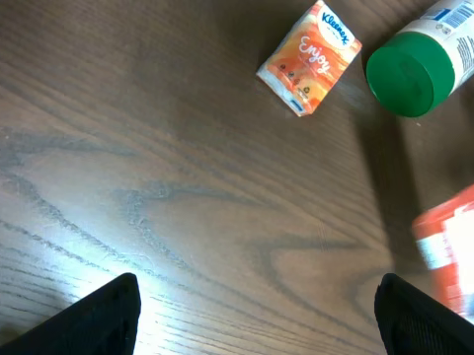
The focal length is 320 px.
1. In the wrist cam view, is the orange Kleenex tissue pack up or down from where the gripper points, and by how much? Answer in mm. Return JSON. Positive means up.
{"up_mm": 38}
2. left shift needed to align gripper with the green-lidded jar? Return JSON.
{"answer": false}
3. In the camera on the hand, the green-lidded jar is how much up or down from the gripper center line? Answer in mm. Return JSON. Positive means up.
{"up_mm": 58}
4. Sideways, where's the orange Kleenex tissue pack compared to the fingertips? Answer in mm. Return JSON. Count left as positive.
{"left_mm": -33}
5. Suppose you drive the end effector forward by 79mm. Would you still come up short of the green-lidded jar? Return JSON.
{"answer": true}
